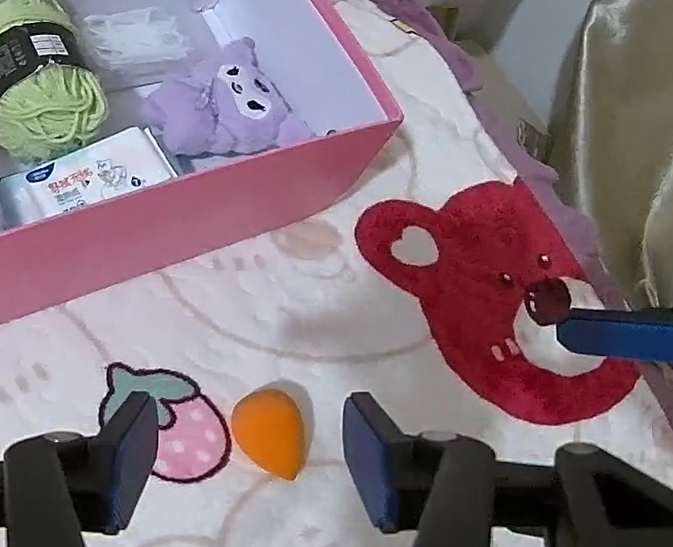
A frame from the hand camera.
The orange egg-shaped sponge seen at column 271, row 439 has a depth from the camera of 34 cm.
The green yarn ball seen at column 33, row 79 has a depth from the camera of 30 cm.
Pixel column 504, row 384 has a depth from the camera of 41 cm.
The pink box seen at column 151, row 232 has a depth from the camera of 31 cm.
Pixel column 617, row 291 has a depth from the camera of 49 cm.
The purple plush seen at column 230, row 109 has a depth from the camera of 39 cm.
